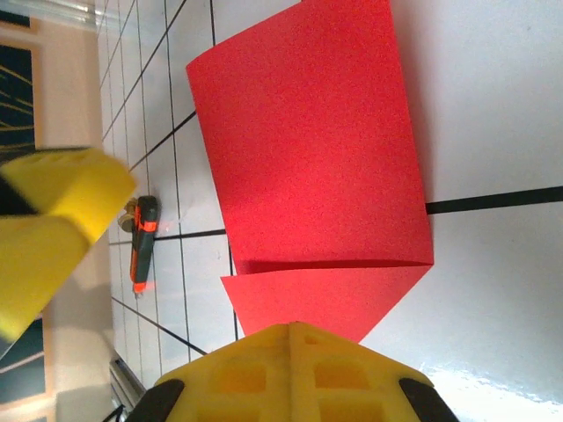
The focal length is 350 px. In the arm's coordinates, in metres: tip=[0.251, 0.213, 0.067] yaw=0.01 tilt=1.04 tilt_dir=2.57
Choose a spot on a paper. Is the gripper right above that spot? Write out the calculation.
Paper: pixel (308, 167)
Spot straight below the gripper: (417, 309)
Error right in the image ≈ -0.035 m
Error up in the image ≈ 0.055 m
Image right, in the arm's axes = (cos(yaw), sin(yaw)) = (cos(0.01), sin(0.01)) = (1.000, 0.010)
Image up, in the arm's axes = (-sin(yaw), cos(yaw)) = (-0.010, 1.000)
Move = error right × image right + error up × image up = -0.035 × (1.000, 0.010) + 0.055 × (-0.010, 1.000) = (-0.036, 0.055) m
Target = tip + move = (0.251, 0.213) + (-0.036, 0.055) = (0.215, 0.268) m
Length of the move = √((-0.036)² + 0.055²) = 0.066 m
Lined up (within 0.02 m)? 0.066 ≥ 0.02, so no
